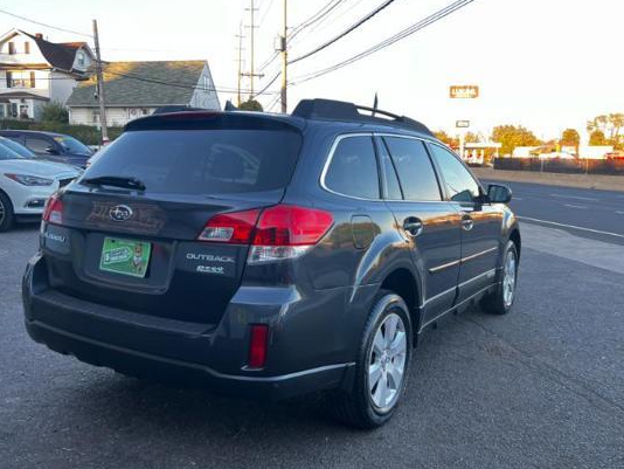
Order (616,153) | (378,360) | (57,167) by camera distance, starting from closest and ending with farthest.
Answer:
(378,360), (57,167), (616,153)

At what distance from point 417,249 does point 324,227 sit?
1.08m

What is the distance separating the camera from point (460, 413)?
379cm

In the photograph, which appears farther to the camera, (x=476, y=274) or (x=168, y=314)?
(x=476, y=274)

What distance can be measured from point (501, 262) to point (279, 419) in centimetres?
316

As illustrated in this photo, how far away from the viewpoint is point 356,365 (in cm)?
325

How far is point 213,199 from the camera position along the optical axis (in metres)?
2.99

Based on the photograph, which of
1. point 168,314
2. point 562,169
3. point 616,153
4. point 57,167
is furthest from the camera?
point 616,153

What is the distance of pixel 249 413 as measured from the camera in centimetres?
364

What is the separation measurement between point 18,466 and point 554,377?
3.58 metres

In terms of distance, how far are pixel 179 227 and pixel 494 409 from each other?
233cm

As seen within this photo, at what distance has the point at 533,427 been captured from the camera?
3.64m

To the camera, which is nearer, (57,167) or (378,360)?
(378,360)

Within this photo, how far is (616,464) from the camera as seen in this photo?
325cm

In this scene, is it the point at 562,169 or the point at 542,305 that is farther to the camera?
the point at 562,169

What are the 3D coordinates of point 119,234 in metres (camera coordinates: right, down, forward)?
(-1.01, 0.00, 3.12)

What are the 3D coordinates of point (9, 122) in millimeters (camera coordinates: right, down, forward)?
(-24331, -9033, 47534)

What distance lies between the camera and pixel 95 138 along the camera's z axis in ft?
154

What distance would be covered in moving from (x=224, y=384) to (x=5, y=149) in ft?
31.2

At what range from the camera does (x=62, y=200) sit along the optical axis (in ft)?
11.3

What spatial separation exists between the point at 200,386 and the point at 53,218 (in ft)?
4.60

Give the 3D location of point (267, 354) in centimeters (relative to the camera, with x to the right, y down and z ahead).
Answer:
(-21, 56, 282)

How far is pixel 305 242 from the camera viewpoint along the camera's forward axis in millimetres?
2918
